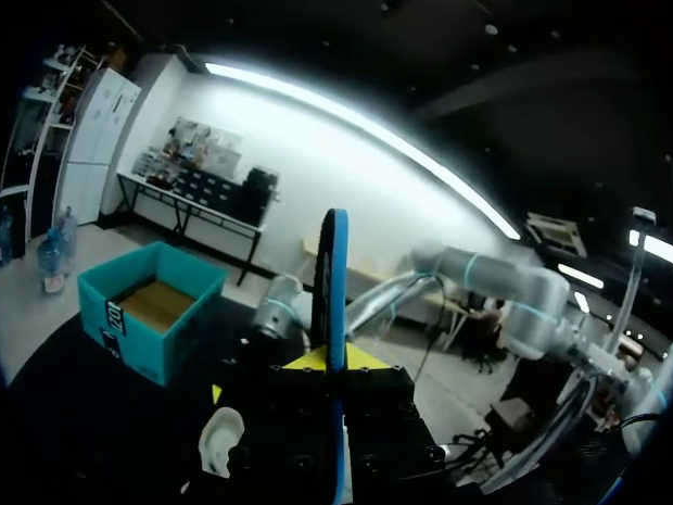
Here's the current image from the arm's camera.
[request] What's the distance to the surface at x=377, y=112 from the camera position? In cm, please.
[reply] 265
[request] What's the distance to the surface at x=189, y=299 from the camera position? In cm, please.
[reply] 67
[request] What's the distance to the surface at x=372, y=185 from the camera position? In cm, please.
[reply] 314
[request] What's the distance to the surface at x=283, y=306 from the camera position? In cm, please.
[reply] 53
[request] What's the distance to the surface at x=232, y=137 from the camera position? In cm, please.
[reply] 262
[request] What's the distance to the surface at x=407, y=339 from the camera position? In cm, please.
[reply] 326
